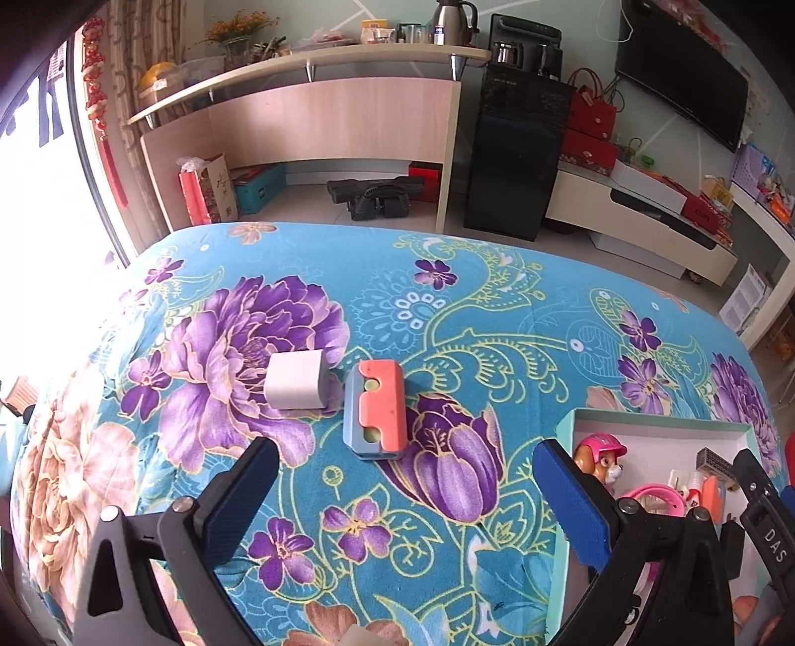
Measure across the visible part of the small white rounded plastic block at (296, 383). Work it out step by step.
Physical size ≈ 4.3 cm
Edges: (295, 351), (297, 409)
Size in pixels = sqrt((297 - 295)^2 + (409 - 351)^2) = 58 px
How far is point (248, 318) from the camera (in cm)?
27.0
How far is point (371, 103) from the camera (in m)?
0.961
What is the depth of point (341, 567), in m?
0.149
